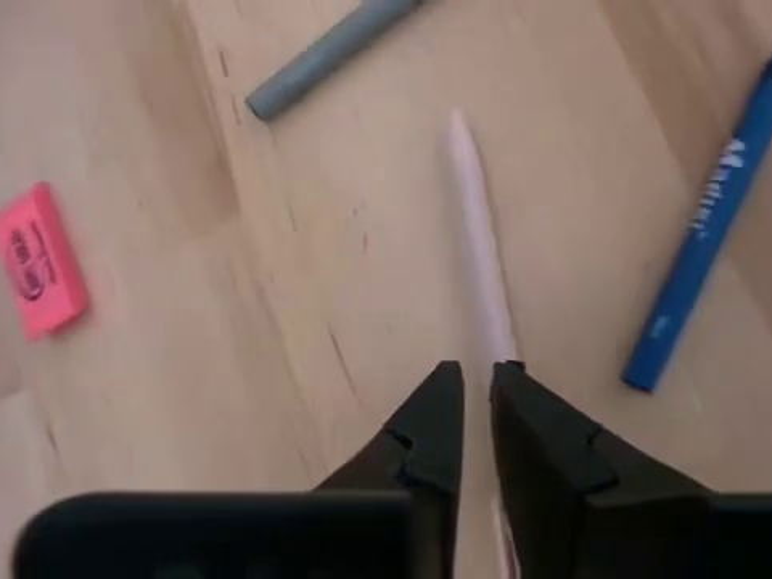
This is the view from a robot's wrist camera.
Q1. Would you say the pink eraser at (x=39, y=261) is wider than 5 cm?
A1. nope

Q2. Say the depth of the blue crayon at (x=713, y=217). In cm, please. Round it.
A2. 11 cm

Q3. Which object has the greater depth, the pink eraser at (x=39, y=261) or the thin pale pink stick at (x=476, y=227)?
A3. the pink eraser

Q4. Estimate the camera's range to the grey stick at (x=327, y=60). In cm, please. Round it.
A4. 15 cm

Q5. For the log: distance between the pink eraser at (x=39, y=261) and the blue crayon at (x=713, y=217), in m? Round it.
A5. 0.19 m

